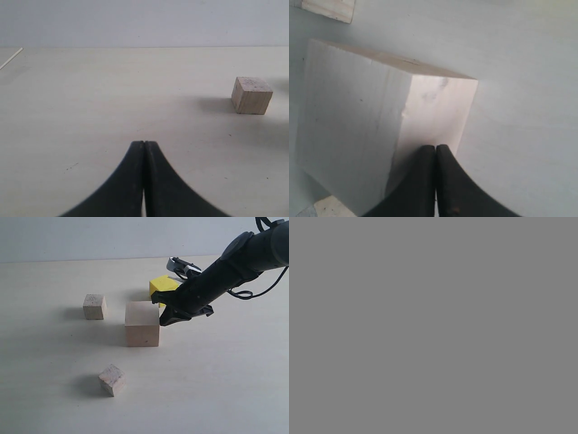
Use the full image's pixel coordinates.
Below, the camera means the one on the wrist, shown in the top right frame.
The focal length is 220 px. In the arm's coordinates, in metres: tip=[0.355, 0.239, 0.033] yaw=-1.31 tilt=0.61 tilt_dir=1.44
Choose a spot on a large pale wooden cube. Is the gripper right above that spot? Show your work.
Large pale wooden cube: pixel (379, 117)
Going straight down, the gripper lands at: (473, 136)
Error right in the picture ≈ -0.019 m
Error up in the picture ≈ 0.026 m
Picture right, in the arm's axes = (cos(yaw), sin(yaw)) = (cos(-1.31), sin(-1.31)) = (0.258, -0.966)
Picture up, in the arm's axes = (-sin(yaw), cos(yaw)) = (0.966, 0.258)
Move = error right * picture right + error up * picture up = -0.019 * (0.258, -0.966) + 0.026 * (0.966, 0.258) = (0.020, 0.025) m
Goal = tip + move = (0.355, 0.239) + (0.020, 0.025) = (0.375, 0.264) m
Distance to move = sqrt(0.020^2 + 0.025^2) = 0.032 m
Lined up (within 0.02 m)? 0.032 >= 0.02, so no
